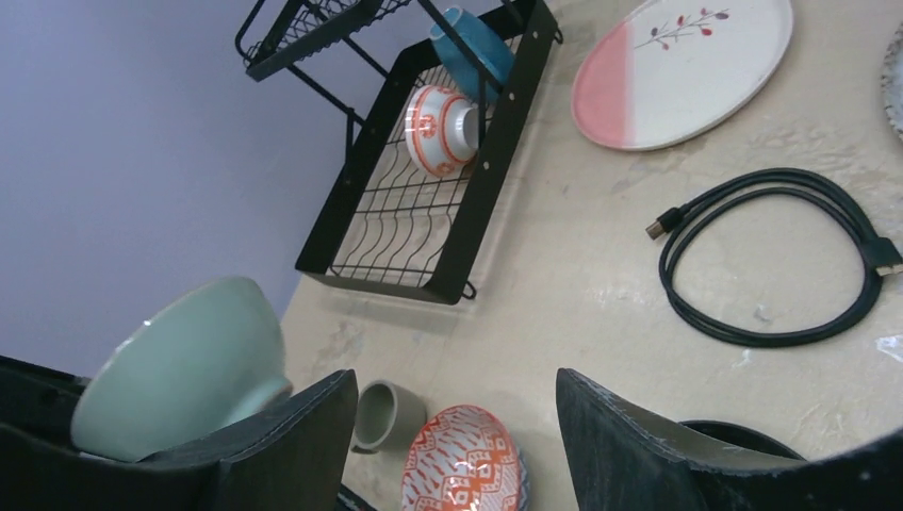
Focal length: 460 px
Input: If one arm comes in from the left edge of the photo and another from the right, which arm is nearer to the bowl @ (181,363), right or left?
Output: Left
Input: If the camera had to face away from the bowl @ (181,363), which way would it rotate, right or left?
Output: Right
